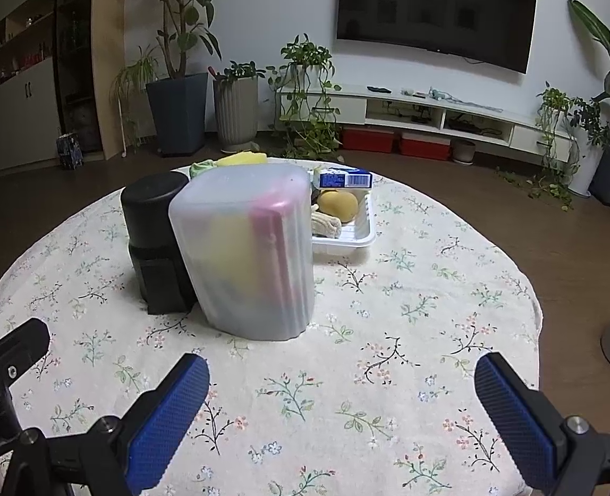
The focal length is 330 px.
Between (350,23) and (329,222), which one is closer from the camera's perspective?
(329,222)

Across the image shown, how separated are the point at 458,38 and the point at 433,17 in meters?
0.22

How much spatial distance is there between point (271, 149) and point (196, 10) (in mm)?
1146

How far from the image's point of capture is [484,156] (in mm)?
1986

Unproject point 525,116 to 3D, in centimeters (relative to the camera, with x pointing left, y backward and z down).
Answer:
(-155.0, -181.8, -98.5)

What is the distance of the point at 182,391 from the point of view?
0.09m

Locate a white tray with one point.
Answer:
(356, 228)

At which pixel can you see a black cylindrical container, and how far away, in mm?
(154, 239), 267 mm

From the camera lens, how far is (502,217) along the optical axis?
1393 mm

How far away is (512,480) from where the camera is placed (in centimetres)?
15.4

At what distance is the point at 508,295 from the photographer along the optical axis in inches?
12.07

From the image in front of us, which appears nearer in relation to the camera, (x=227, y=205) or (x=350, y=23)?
(x=227, y=205)

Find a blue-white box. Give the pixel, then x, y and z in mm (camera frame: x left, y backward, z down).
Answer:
[345,181], at (-53, -424, -89)

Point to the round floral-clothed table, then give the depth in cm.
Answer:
(393, 405), 21.8 cm

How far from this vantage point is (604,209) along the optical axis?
1597 mm

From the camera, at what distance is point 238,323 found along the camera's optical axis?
0.878 feet

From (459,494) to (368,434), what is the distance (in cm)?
8.1

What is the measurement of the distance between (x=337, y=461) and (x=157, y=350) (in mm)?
178

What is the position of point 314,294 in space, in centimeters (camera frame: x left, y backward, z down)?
(-1.0, -32.1, 4.6)

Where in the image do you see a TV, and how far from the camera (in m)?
(438,5), 1.530 m

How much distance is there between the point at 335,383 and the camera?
0.24 m

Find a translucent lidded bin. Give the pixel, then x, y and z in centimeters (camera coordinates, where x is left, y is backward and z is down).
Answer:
(247, 250), at (4.1, -22.9, 0.1)

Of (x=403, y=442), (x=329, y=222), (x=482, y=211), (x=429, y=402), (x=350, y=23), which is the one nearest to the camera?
(x=403, y=442)
